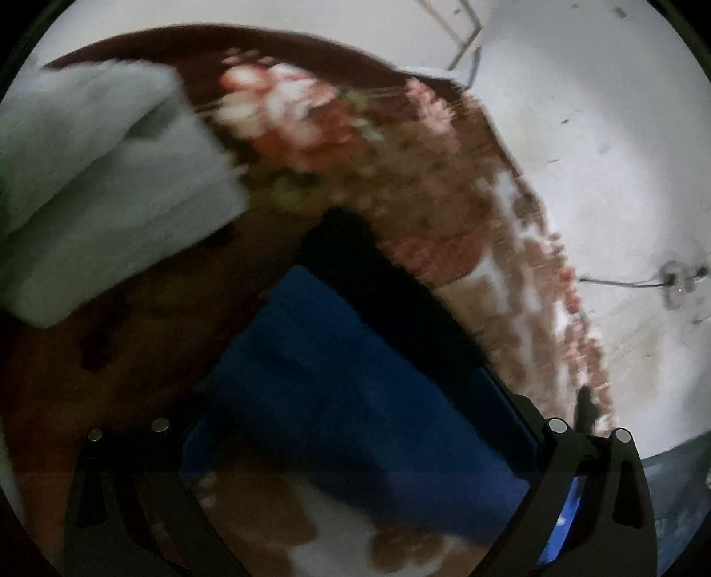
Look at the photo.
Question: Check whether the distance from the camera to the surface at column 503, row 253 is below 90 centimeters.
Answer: yes

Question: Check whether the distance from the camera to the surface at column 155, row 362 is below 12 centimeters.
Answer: yes

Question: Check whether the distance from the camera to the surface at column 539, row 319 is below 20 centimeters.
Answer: no

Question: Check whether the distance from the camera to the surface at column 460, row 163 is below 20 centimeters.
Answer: no

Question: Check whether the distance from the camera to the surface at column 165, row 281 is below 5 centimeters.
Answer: no

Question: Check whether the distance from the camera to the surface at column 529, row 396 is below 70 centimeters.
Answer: yes

